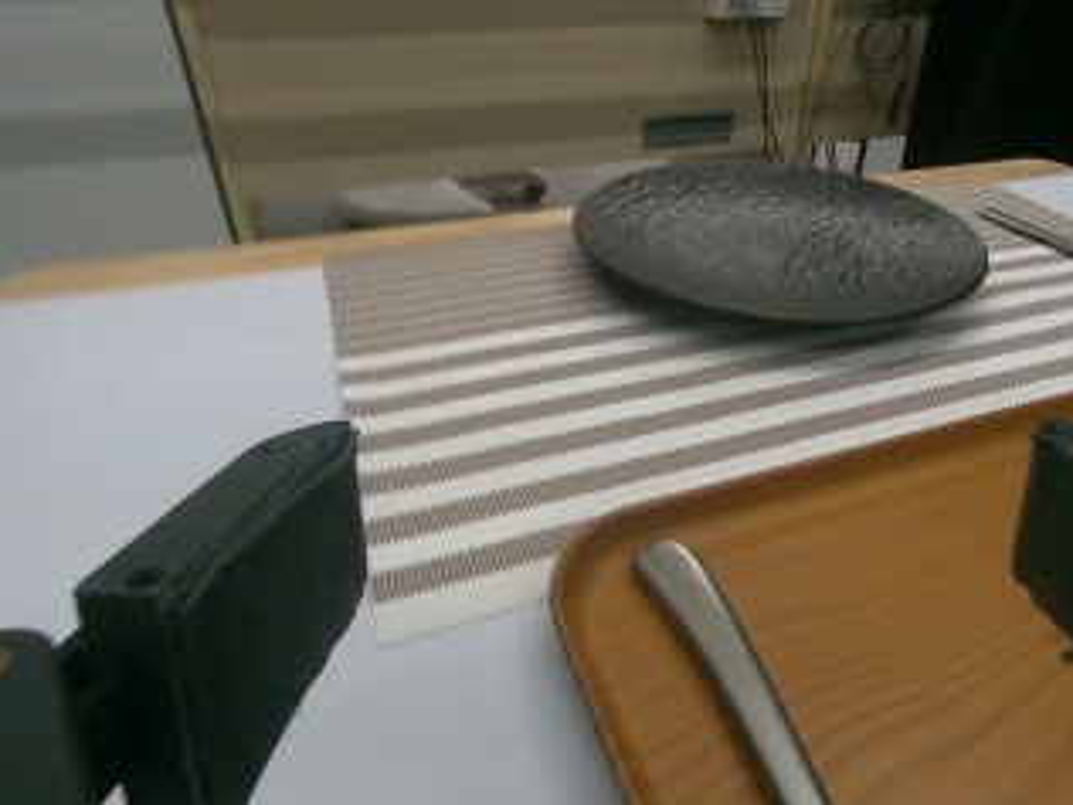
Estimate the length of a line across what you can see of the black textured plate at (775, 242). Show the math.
Real size ~ 19.9 cm
Edge pixels: (579, 217), (986, 268)
Apparent size = sqrt((986 - 579)**2 + (268 - 217)**2) = 410 px
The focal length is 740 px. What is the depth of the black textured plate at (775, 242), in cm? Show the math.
Distance = focal length * real size / apparent size = 740 * 19.9 / 410 = 35.9 cm
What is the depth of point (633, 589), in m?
0.203
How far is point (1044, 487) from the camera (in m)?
0.090
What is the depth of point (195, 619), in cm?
6.0
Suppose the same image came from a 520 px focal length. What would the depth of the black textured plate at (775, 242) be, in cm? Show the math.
Distance = focal length * real size / apparent size = 520 * 19.9 / 410 = 25.2 cm
